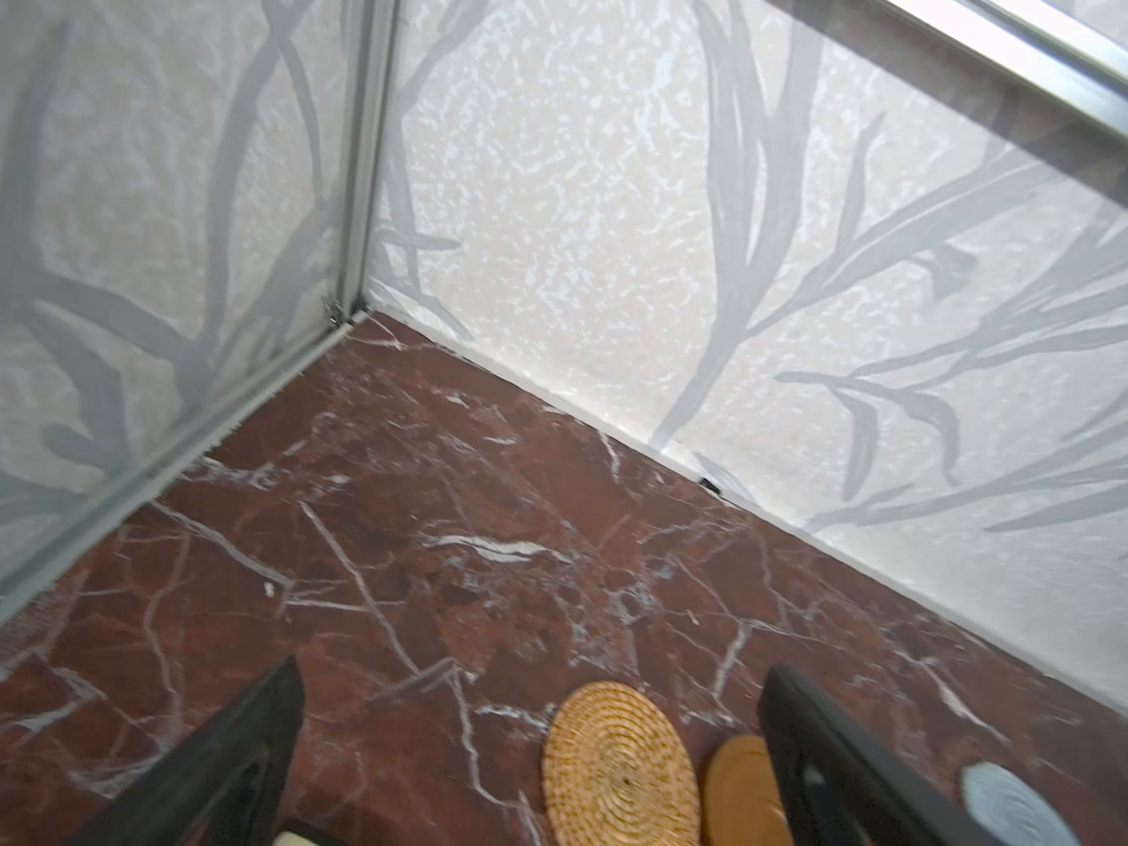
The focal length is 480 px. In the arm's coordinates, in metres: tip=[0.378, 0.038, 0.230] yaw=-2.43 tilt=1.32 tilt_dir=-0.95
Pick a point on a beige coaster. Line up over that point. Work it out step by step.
Beige coaster: pixel (618, 780)
Where the gripper would land: below the picture
Gap right in the picture ≈ 0.144 m
Gap up in the picture ≈ 0.045 m
Picture right, in the arm's axes = (cos(yaw), sin(yaw)) = (cos(-2.43), sin(-2.43)) = (-0.757, -0.653)
Picture up, in the arm's axes = (-sin(yaw), cos(yaw)) = (0.653, -0.757)
Move = gap right · picture right + gap up · picture up = 0.144 · (-0.757, -0.653) + 0.045 · (0.653, -0.757) = (-0.080, -0.128) m
Goal = tip + move = (0.378, 0.038) + (-0.080, -0.128) = (0.298, -0.090) m
Distance to move = √((-0.080)² + (-0.128)²) = 0.151 m
Lined up before the move (within 0.02 m)? 0.151 ≥ 0.02, so no
